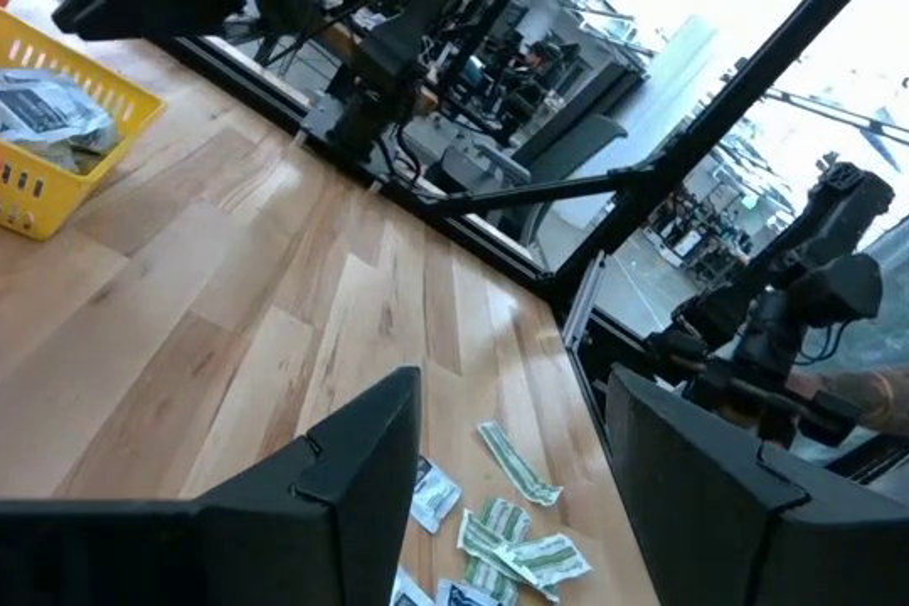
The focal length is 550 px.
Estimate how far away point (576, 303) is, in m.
0.773
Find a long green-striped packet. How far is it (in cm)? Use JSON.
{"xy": [504, 515], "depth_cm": 38.5}
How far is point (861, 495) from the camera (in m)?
0.060
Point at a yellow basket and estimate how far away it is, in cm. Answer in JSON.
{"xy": [32, 192], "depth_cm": 28.6}
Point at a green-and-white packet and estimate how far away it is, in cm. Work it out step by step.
Location: (541, 494)
Endpoints: (478, 429), (554, 503)
Span in the image = sqrt((554 - 478)^2 + (503 - 429)^2) = 106 px
True span ≈ 8.5 cm
Distance = focal length * true span / span in the image = 550 * 8.5 / 106 = 44.1 cm
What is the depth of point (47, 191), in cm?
28.7
